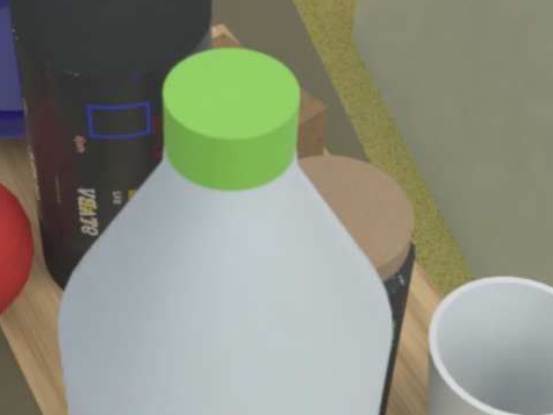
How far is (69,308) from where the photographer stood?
31.4 centimetres

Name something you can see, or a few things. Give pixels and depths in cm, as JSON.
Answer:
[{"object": "cup", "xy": [511, 372], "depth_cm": 55.0}]

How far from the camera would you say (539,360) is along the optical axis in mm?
538

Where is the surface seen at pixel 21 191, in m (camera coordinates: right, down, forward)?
(-0.141, -0.009, 0.668)

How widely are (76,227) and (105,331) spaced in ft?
0.937

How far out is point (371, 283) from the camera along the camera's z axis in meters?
0.315

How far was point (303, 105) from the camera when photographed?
623mm

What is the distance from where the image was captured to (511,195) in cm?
134.4

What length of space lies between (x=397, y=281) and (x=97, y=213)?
0.159 metres

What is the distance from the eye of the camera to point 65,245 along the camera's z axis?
0.591 meters

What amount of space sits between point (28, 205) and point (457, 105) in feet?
2.860

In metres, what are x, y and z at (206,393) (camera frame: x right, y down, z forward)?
(-0.016, 0.044, 0.286)

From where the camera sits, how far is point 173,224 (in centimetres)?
27.7

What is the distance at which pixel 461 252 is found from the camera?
152.3cm

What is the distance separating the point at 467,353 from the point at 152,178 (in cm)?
28.8
